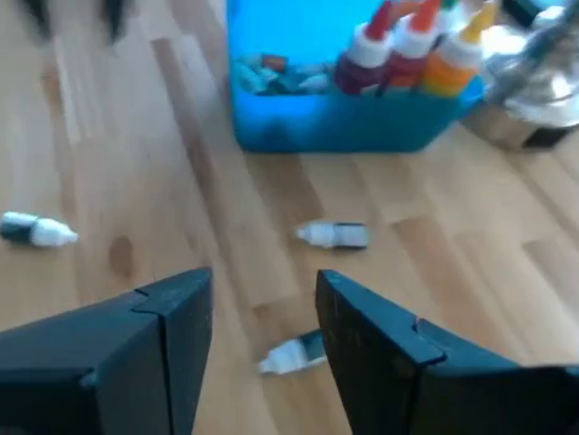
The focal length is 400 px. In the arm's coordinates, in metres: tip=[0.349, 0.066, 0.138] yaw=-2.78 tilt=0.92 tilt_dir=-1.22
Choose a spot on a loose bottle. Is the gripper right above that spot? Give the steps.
Loose bottle: at (292, 353)
Where the gripper would land: (249, 380)
Gap right in the image ≈ 0.026 m
Gap up in the image ≈ 0.013 m
Image right, in the arm's axes = (cos(yaw), sin(yaw)) = (cos(-2.78), sin(-2.78)) = (-0.935, -0.354)
Image up, in the arm's axes = (-sin(yaw), cos(yaw)) = (0.354, -0.935)
Move = gap right * image right + gap up * image up = 0.026 * (-0.935, -0.354) + 0.013 * (0.354, -0.935) = (-0.020, -0.021) m
Goal = tip + move = (0.349, 0.066) + (-0.020, -0.021) = (0.329, 0.045) m
Length of the move = sqrt((-0.020)^2 + (-0.021)^2) = 0.029 m
Lined up (within 0.02 m)? 0.029 >= 0.02, so no
